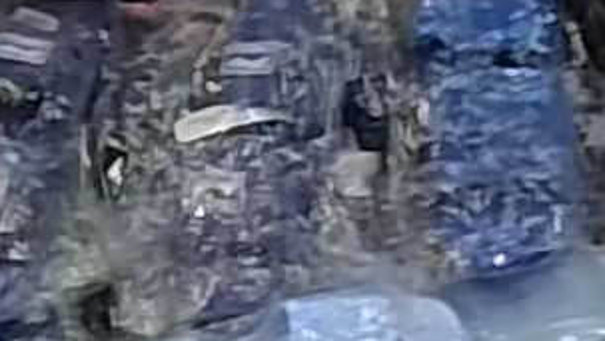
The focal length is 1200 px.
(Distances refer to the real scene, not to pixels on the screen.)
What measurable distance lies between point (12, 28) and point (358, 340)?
0.402m

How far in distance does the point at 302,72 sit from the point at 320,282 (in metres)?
0.162

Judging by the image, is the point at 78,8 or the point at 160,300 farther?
the point at 78,8

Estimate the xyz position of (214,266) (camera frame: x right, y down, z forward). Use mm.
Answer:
(-63, 69, 863)

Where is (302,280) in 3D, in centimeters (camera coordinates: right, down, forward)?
(0.0, 7.7, 85.4)

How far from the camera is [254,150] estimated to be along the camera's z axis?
0.866 m

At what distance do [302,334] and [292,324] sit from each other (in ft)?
0.034

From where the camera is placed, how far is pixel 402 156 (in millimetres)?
899

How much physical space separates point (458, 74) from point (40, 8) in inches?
13.89

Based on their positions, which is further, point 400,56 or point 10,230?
point 400,56

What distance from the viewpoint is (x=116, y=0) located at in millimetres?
1006

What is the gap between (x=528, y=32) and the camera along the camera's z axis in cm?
93.5

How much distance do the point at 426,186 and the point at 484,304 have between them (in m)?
0.107

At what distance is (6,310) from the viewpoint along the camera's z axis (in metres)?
0.848

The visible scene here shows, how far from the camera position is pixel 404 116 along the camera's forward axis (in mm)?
911

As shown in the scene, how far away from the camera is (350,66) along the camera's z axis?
3.115ft

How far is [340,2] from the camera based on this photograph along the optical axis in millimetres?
966

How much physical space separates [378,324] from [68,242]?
241 millimetres

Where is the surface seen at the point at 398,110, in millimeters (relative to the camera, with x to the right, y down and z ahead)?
(72, -46, 921)

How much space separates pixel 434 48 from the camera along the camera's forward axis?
92.4 cm
